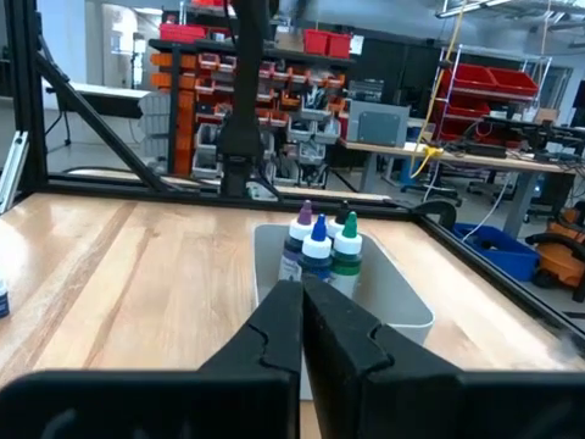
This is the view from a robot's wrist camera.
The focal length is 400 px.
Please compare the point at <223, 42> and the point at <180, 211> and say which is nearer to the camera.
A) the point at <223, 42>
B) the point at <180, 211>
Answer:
B) the point at <180, 211>
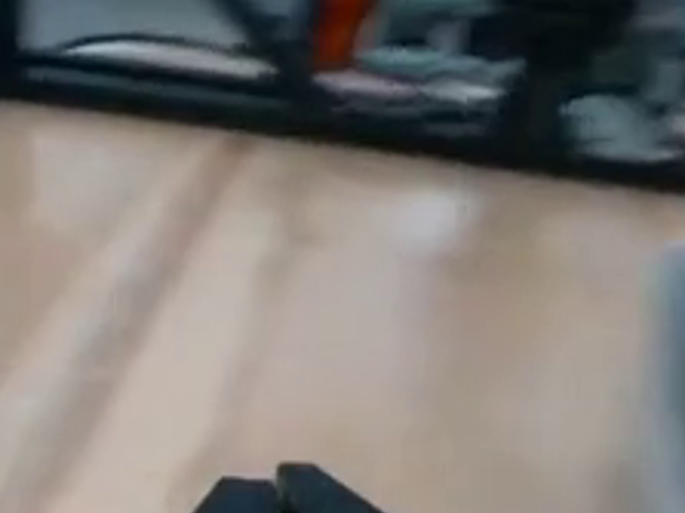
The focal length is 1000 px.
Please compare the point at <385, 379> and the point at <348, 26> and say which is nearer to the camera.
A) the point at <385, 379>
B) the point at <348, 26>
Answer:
A) the point at <385, 379>
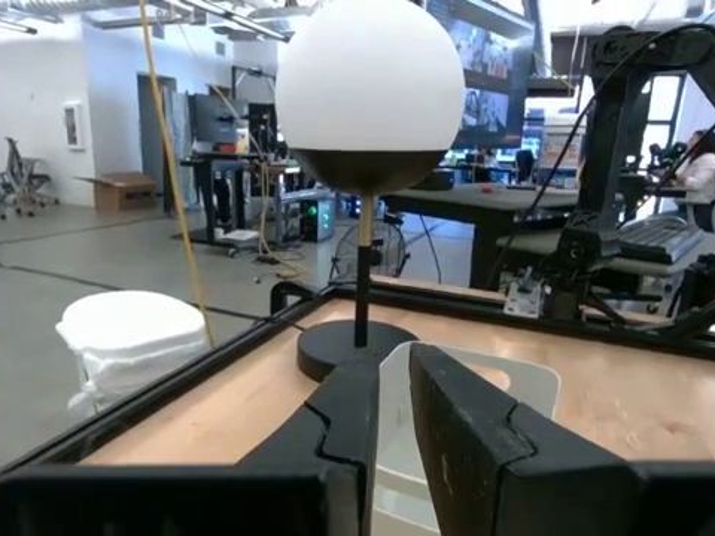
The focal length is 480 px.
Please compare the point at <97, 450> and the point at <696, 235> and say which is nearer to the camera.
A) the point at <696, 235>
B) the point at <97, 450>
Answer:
B) the point at <97, 450>
